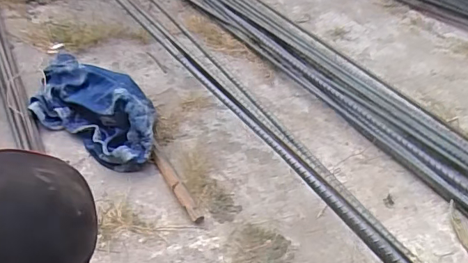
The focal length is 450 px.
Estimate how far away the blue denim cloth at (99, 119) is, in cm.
89.9
